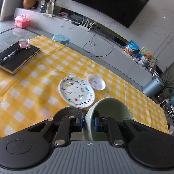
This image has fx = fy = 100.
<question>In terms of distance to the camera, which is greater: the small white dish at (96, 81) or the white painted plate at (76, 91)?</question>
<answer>small white dish</answer>
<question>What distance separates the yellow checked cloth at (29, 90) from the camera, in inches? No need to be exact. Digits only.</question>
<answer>11</answer>
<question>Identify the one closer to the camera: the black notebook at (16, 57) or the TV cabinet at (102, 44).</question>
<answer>black notebook</answer>
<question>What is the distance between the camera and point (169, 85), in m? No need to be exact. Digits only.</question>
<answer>1.54</answer>
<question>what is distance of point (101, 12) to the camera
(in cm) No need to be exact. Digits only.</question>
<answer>123</answer>
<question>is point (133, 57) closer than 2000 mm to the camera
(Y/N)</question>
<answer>Y</answer>
